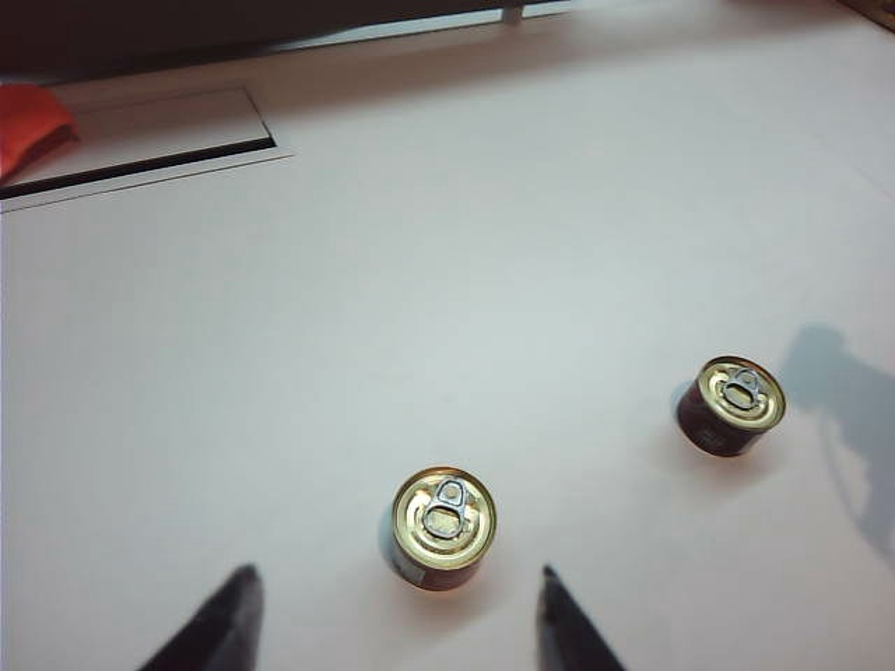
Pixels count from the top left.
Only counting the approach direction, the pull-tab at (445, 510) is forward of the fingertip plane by 6.9 inches.
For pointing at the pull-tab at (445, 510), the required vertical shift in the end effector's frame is down.
